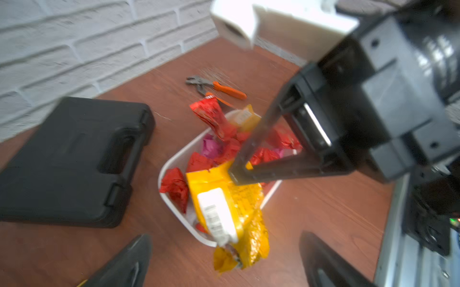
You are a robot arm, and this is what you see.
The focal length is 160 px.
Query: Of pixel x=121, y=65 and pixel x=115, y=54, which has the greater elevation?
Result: Pixel x=115, y=54
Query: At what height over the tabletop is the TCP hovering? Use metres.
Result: ~0.210 meters
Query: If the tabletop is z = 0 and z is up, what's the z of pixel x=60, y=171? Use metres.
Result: ~0.064 meters
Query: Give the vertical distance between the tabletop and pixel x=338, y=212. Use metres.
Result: ~0.000 meters
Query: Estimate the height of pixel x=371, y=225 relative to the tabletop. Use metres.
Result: ~0.000 meters
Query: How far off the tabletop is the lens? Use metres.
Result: ~0.317 meters
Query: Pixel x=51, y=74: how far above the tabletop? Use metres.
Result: ~0.063 meters
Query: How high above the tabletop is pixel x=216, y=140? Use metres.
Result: ~0.075 meters
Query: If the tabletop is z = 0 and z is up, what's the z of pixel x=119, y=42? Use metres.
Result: ~0.077 meters
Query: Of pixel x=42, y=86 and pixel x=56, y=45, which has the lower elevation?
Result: Pixel x=42, y=86
